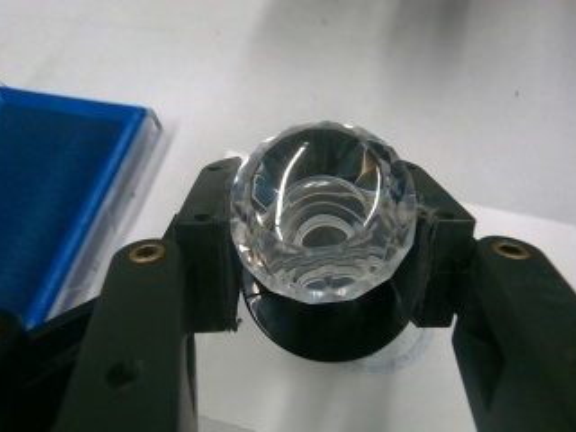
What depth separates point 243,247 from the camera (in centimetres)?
8.7

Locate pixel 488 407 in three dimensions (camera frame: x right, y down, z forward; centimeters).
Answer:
(3.5, 3.4, 6.8)

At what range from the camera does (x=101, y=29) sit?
22.2cm

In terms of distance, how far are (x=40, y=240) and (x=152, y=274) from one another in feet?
0.349

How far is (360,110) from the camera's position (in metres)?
0.181

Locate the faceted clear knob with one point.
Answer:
[321,220]

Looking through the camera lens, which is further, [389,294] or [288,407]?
[288,407]

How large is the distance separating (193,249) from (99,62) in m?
0.178

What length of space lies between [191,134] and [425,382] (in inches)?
5.60

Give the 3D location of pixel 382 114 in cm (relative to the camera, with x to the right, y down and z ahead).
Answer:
(4.3, -4.7, 17.9)

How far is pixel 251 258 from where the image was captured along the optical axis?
0.283 ft

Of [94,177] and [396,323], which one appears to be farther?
[94,177]

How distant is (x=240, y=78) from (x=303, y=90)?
0.033m

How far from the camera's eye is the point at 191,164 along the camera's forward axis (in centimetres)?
17.6

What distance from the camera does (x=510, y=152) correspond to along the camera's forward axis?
0.166 meters

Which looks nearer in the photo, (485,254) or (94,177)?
(485,254)

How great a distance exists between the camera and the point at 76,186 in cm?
15.9

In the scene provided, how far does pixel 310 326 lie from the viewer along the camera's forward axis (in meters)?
0.098
